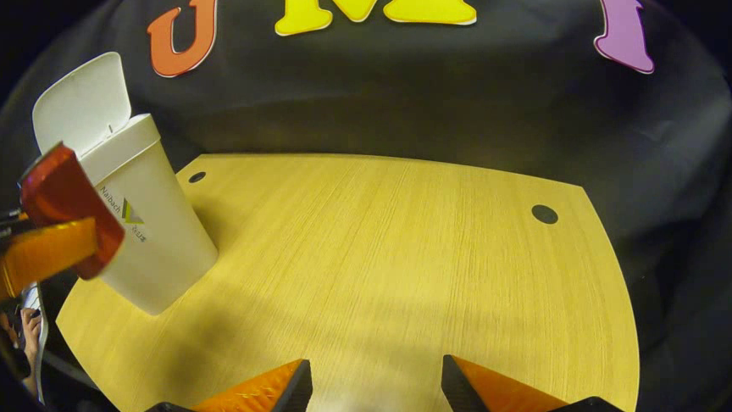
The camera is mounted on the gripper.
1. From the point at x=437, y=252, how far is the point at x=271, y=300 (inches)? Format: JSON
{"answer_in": 9.7}
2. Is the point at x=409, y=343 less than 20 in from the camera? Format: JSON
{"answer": true}
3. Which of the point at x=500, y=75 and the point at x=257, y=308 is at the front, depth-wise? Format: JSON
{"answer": "point at x=257, y=308"}
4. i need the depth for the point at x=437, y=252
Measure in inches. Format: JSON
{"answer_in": 14.6}
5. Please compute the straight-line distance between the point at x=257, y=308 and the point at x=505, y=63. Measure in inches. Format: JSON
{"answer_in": 22.7}
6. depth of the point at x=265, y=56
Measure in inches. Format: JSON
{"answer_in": 17.8}
